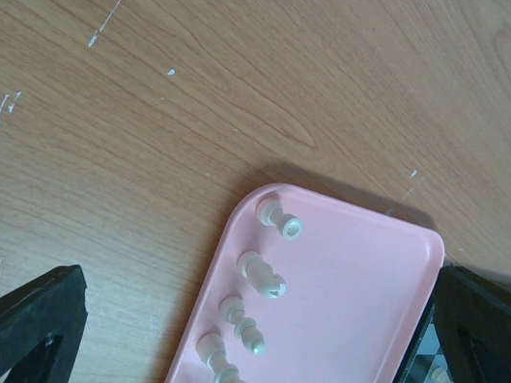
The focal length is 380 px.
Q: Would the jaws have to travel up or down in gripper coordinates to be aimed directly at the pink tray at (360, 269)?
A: The gripper should go down.
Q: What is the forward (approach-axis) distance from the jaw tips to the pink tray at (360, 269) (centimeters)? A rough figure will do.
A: Around 16 centimeters forward.
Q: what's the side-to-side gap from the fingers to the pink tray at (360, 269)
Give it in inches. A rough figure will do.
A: Best guess: 3 inches right.
